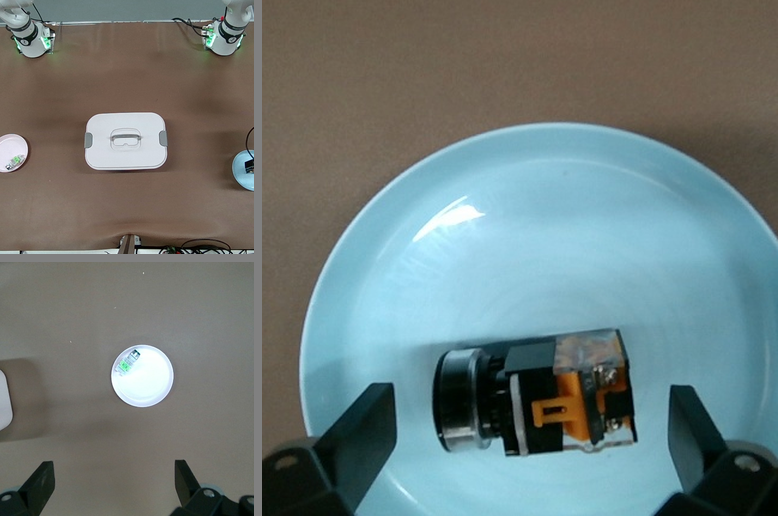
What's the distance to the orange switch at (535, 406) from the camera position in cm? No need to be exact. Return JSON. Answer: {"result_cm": 15}
